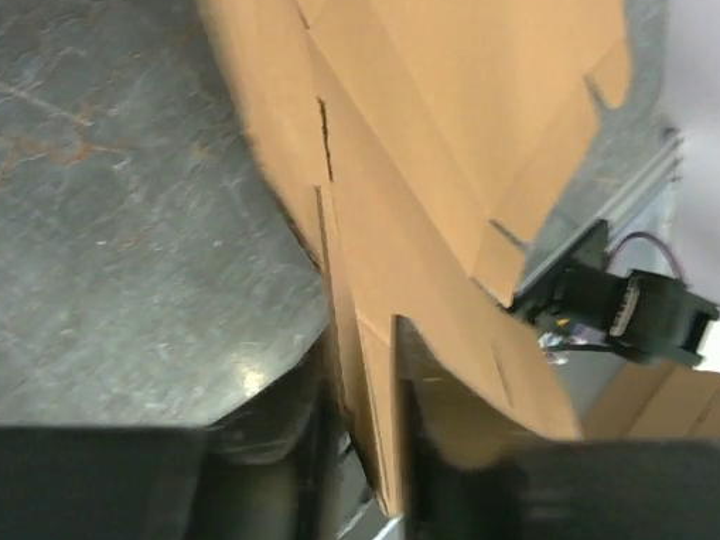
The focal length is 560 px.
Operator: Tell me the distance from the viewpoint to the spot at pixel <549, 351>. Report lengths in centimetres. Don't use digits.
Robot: sixty-four centimetres
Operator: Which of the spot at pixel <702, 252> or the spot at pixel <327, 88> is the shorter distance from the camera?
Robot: the spot at pixel <327, 88>
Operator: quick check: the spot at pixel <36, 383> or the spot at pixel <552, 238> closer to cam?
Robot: the spot at pixel <36, 383>
